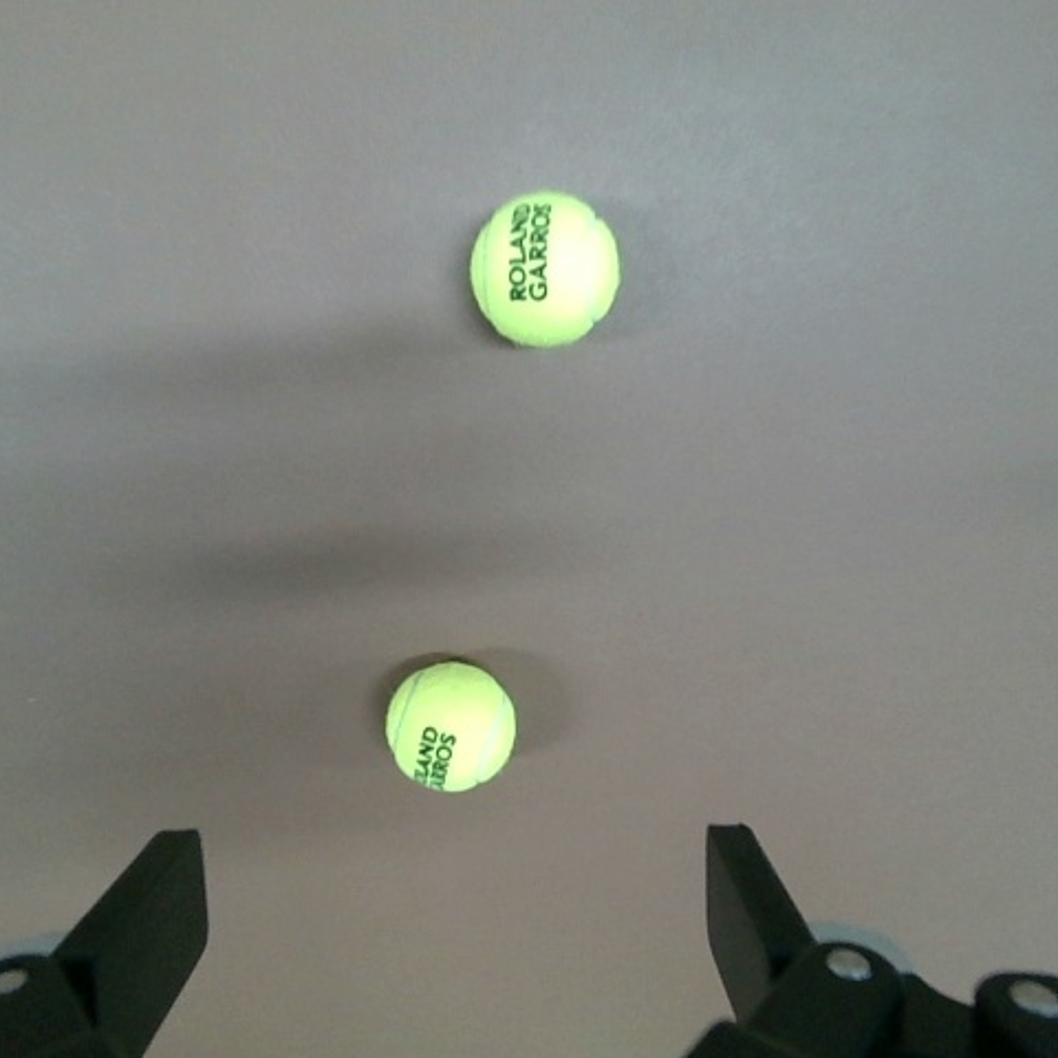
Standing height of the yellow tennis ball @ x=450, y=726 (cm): 6
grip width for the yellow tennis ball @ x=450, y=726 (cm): 7
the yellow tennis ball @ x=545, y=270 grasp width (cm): 6
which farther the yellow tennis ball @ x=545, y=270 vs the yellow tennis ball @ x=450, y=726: yellow tennis ball @ x=450, y=726
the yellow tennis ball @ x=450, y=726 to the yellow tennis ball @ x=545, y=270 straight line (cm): 23
